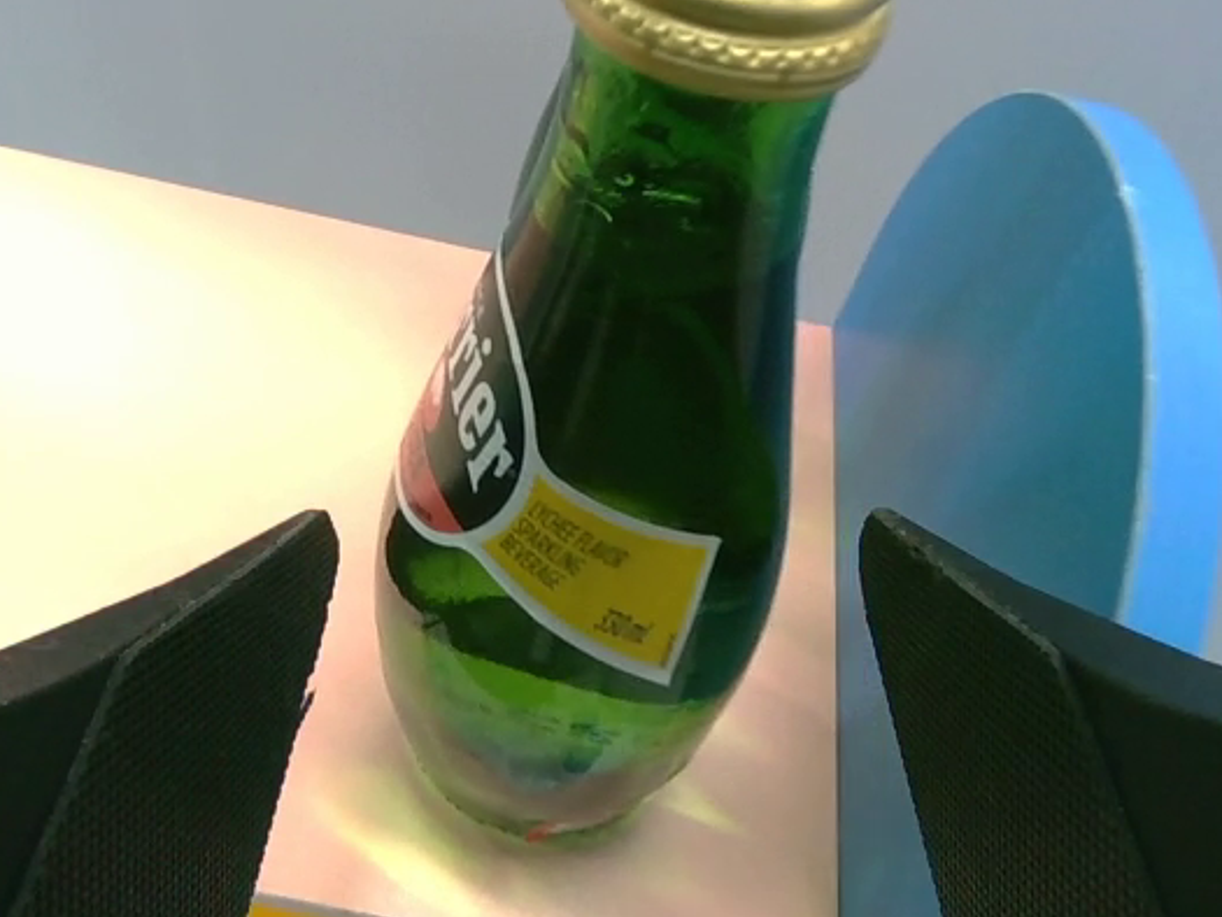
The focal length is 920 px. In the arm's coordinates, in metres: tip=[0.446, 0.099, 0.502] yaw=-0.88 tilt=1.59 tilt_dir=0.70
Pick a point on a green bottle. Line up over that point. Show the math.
Green bottle: at (590, 499)
Where the gripper would land: (544, 730)
Error right in the picture ≈ -0.005 m, ignoring height (the point only appears right of the landing spot because of the viewpoint)
Error up in the picture ≈ -0.015 m, ignoring height (the point only appears above the landing spot because of the viewpoint)
Picture right, in the arm's axes = (cos(yaw), sin(yaw)) = (cos(-0.88), sin(-0.88)) = (0.637, -0.771)
Picture up, in the arm's axes = (-sin(yaw), cos(yaw)) = (0.771, 0.637)
Move = error right · picture right + error up · picture up = -0.005 · (0.637, -0.771) + (-0.015) · (0.771, 0.637) = (-0.015, -0.006) m
New position = tip + move = (0.446, 0.099) + (-0.015, -0.006) = (0.431, 0.093) m
Distance to move = √((-0.015)² + (-0.006)²) = 0.016 m
Lined up before the move (within 0.02 m)? 0.016 < 0.02, so yes
